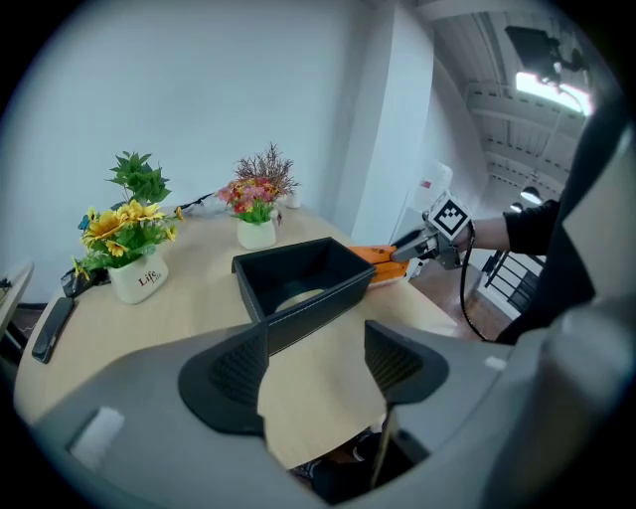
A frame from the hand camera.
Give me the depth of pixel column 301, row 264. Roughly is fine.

304 mm

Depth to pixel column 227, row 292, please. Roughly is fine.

258 mm

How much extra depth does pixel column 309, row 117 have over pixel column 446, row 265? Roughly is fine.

433 mm

